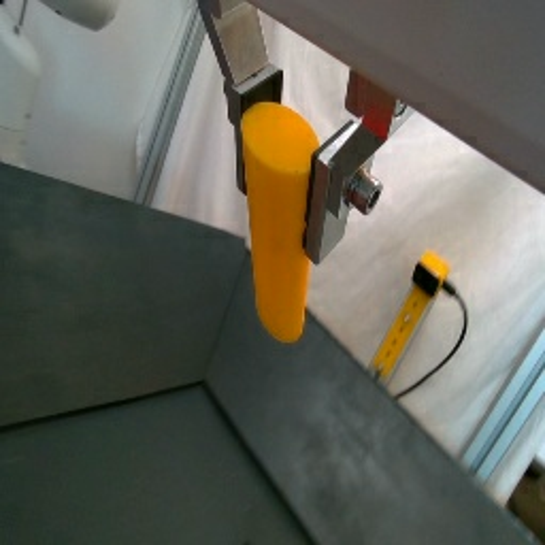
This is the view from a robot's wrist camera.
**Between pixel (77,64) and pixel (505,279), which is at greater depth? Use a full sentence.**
Checking pixel (77,64) against pixel (505,279), the farther from the camera turns out to be pixel (77,64).

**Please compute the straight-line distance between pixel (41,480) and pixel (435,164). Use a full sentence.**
Pixel (435,164) lies at a distance from pixel (41,480) of about 651 millimeters.

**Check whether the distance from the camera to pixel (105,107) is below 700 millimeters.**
no

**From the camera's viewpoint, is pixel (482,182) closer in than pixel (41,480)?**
no

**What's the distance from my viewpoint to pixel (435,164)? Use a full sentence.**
Pixel (435,164) is at a depth of 585 millimeters.

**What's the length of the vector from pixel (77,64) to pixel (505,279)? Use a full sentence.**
Taking depth into account, pixel (77,64) and pixel (505,279) are 969 millimeters apart.

